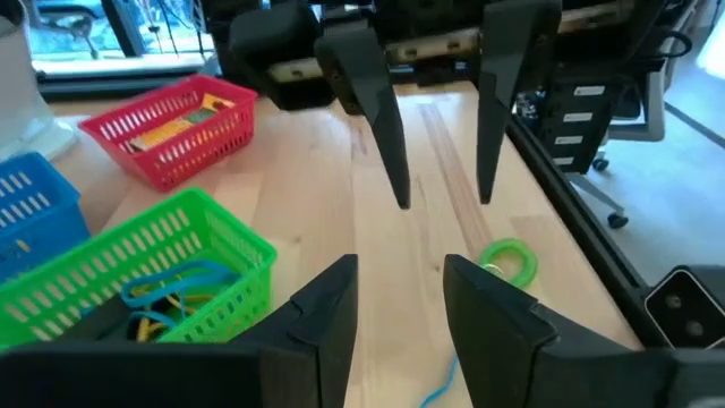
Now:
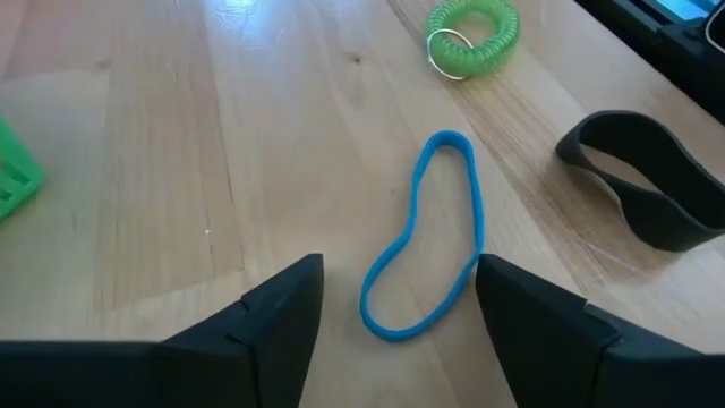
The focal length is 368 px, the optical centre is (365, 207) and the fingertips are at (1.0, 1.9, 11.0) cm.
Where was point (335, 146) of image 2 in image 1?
[416, 325]
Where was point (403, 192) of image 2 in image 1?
[450, 359]
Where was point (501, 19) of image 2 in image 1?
[527, 259]
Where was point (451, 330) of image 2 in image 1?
out of view
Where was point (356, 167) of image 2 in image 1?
[425, 340]
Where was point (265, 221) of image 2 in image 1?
[374, 357]
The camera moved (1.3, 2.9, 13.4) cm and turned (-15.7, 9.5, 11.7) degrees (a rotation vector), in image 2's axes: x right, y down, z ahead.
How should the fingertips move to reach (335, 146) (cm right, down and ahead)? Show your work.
Match in image 1: (416, 325)
Lens distortion: small
With the camera's turn undone = (416, 325) rotated by (15.7, -9.5, -11.7) degrees = (365, 214)
Shift in y = 214 − 146 = 68 px
Pixels from centre = 214 − 207 = 7 px
Depth = (focal length × move down − pixels from centre × move ahead) ÷ shift = (368 × 2.9 − 7 × 13.4) ÷ 68 = (1067.2 − 93.8) ÷ 68 = 973.4 ÷ 68 = 14.3 cm
Right of the camera = (x − centre x) × depth ÷ focal length = (335 − 365) × 14.3 ÷ 368 = -1.2 cm
Down from the camera = (y − centre y) × depth ÷ focal length = (146 − 207) × 14.3 ÷ 368 = -2.4 cm
From the fingertips = (right, down, depth) − fingertips = (-1.2, -2.4, 14.3) − (1.0, 1.9, 11.0) = (-2.2, -4.3, 3.3) cm
Would the fingertips close on that exact spot? no
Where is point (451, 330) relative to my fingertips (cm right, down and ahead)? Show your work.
Match in image 1: out of view, so can't triangulate
Depth by eye ≈ 10.7 cm
Right of the camera = (x − centre x) × depth ÷ focal length = (451 − 365) × 10.7 ÷ 368 = 2.5 cm
Down from the camera = (y − centre y) × depth ÷ focal length = (330 − 207) × 10.7 ÷ 368 = 3.6 cm
From the fingertips = (right, down, depth) − fingertips = (2.5, 3.6, 10.7) − (1.0, 1.9, 11.0) = (1.5, 1.7, -0.3) cm
Would the fingertips close on that exact spot? maybe
